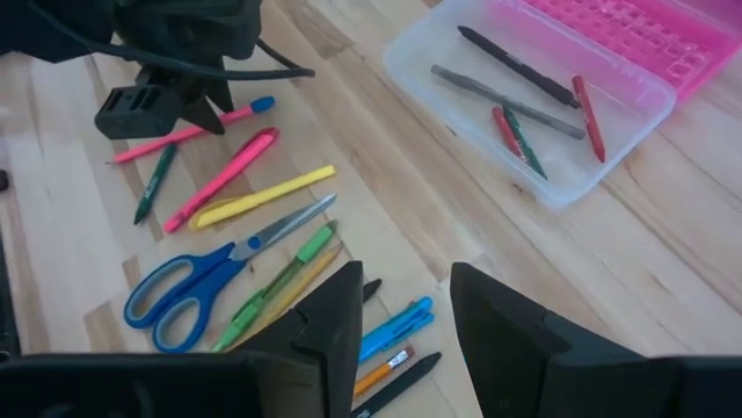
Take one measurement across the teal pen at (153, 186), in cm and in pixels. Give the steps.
True size ≈ 8.6 cm
Endpoints: (137, 223), (172, 143)
Apparent size = √((172 − 137)² + (223 − 143)²) = 87 px
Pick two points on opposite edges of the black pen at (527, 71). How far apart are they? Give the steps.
True size ≈ 14.2 cm
Endpoints: (459, 29), (580, 105)
Apparent size = √((580 − 459)² + (105 − 29)²) = 143 px
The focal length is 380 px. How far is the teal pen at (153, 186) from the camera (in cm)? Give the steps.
Distance = focal length × true size / apparent size = 380 × 8.6 / 87 = 37.6 cm
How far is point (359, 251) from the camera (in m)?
0.312
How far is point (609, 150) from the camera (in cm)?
31.3
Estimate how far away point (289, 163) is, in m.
0.356
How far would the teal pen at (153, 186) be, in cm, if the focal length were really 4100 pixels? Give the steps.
Distance = focal length × true size / apparent size = 4100 × 8.6 / 87 = 405.3 cm
